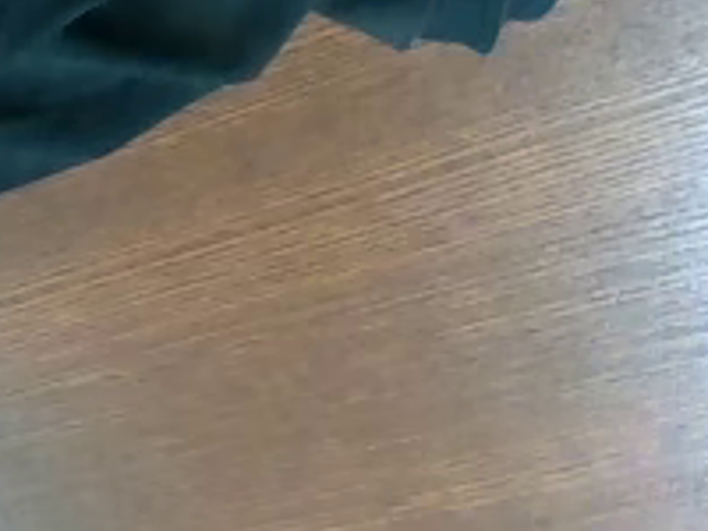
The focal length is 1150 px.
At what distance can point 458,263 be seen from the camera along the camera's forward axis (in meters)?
0.33

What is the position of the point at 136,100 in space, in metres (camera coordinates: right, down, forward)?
(-0.055, -0.042, 0.286)

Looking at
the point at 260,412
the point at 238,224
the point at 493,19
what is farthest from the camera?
the point at 260,412

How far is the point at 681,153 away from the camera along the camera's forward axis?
31.3 cm

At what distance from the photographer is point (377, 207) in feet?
1.05

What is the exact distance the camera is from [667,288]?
1.093ft

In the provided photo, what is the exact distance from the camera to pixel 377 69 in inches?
11.79

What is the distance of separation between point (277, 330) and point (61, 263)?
6.6cm

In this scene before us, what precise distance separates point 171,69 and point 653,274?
0.469ft

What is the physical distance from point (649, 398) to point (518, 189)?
0.08m

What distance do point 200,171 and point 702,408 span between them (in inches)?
6.20

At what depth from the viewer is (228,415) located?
1.157 ft

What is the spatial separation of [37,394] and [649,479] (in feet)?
0.60

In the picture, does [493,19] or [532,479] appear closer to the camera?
[493,19]

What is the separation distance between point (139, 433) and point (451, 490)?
0.10 metres

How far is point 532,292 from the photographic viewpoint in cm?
33.3

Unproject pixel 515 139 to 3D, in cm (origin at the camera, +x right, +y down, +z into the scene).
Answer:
(4.0, -3.3, 31.1)

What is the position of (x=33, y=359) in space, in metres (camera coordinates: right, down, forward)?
(-0.098, 0.029, 0.342)

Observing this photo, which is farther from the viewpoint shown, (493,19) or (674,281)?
(674,281)

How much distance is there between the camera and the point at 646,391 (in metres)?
0.35

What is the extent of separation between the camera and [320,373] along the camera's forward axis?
0.34 m

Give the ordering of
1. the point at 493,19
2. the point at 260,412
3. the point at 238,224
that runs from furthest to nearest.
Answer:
1. the point at 260,412
2. the point at 238,224
3. the point at 493,19
